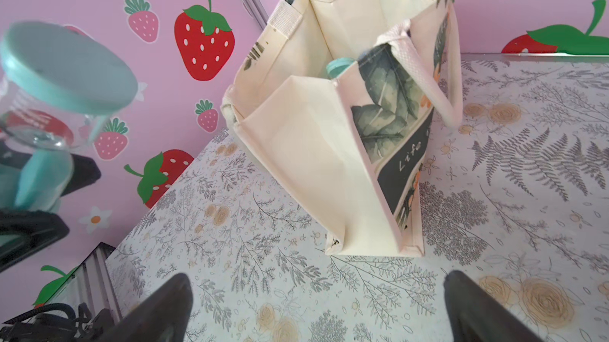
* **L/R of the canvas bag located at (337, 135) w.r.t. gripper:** right
